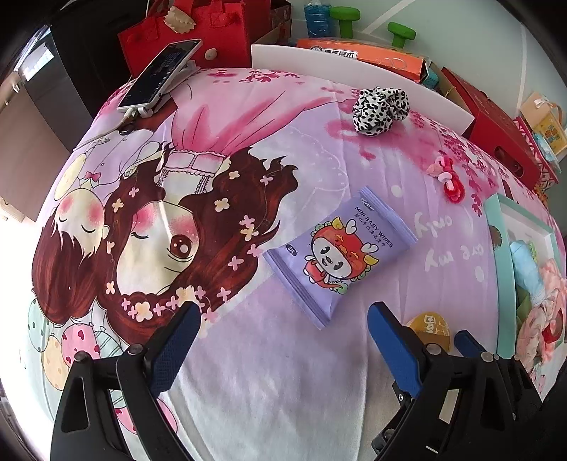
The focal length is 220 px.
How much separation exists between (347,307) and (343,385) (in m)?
0.06

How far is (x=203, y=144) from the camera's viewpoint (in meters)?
0.20

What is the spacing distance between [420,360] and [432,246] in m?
0.15

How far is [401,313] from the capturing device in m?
0.15

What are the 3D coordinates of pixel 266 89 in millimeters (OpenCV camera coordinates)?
(-21, -204, 236)

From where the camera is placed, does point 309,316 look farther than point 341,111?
No

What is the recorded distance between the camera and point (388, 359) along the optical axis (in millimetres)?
83

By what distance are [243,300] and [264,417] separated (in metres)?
0.09

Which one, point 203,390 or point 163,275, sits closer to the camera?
point 203,390

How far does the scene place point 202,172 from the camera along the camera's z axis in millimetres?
184

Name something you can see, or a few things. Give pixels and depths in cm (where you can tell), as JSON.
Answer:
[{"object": "phone", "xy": [160, 74]}, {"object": "purple baby wipes pack", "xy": [340, 256], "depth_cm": 14.2}]

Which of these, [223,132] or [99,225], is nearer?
[99,225]

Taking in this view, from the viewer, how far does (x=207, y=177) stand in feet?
0.60

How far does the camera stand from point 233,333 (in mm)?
140

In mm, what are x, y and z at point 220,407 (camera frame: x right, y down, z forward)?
(-44, 118, 120)

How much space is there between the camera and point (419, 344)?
71mm

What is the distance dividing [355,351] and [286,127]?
22.0 cm

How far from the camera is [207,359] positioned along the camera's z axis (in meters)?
0.13
